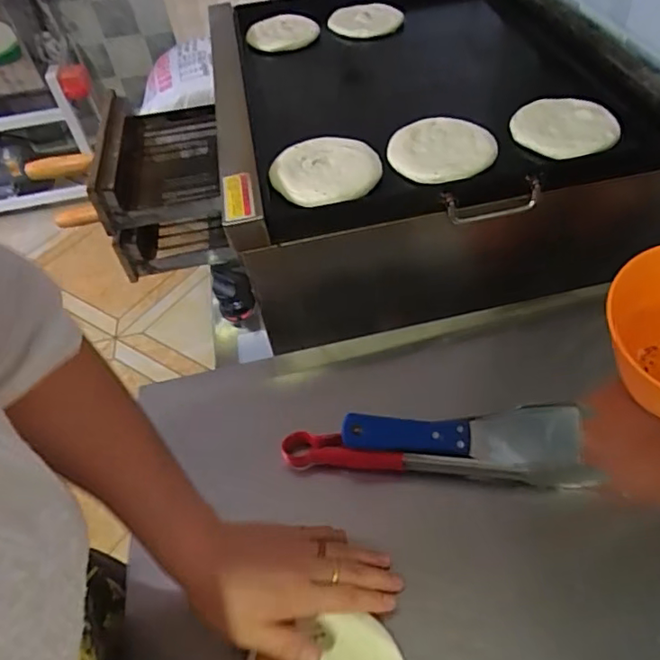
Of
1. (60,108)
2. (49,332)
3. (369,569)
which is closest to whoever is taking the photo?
(49,332)

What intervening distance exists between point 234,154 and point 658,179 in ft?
2.029

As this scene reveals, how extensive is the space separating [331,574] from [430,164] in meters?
0.456

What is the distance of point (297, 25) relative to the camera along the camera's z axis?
0.950 m

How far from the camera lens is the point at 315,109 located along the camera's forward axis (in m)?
0.879

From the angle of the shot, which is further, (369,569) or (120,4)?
(120,4)

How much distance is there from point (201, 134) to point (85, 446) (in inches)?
26.33

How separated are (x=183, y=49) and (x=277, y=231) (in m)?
1.553

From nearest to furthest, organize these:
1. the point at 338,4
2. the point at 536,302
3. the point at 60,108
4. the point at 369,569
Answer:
the point at 369,569 → the point at 536,302 → the point at 338,4 → the point at 60,108

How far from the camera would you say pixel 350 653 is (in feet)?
1.455

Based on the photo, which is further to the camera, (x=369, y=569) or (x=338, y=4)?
(x=338, y=4)

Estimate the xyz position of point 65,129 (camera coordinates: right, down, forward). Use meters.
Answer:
(-0.891, -0.680, 1.940)

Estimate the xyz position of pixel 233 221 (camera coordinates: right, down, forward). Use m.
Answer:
(-0.098, -0.111, 0.583)

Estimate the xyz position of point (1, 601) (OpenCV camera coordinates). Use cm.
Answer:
(-12.6, 10.4, 23.1)

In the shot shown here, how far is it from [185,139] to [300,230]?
1.381 feet

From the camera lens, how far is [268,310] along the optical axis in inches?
26.04

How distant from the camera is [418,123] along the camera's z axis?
2.313 ft

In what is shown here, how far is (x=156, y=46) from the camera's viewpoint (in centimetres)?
203.4

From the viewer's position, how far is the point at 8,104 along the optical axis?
1.859 m

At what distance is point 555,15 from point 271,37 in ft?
1.505

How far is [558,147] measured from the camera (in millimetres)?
644

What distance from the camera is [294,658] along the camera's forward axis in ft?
1.341

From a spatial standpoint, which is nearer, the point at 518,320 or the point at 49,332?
the point at 49,332
